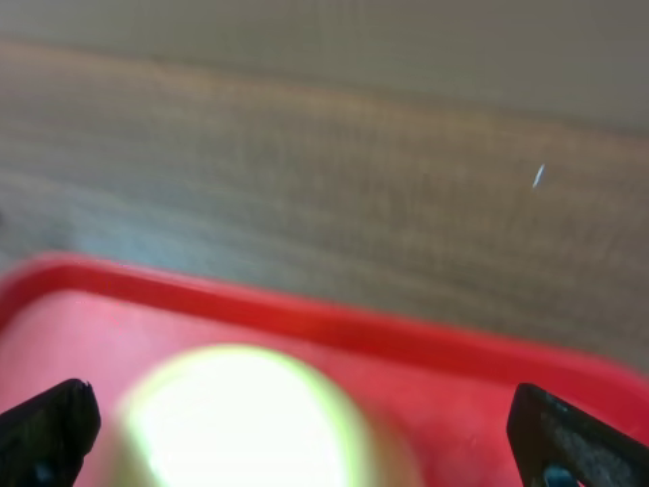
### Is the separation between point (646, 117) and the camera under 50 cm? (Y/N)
Y.

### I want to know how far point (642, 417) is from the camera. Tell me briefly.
15 cm, roughly.

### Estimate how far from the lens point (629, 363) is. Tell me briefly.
Around 16 cm.

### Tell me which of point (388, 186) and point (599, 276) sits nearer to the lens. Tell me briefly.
Point (599, 276), I think.

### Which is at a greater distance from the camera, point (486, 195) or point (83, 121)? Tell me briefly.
Probably point (83, 121).

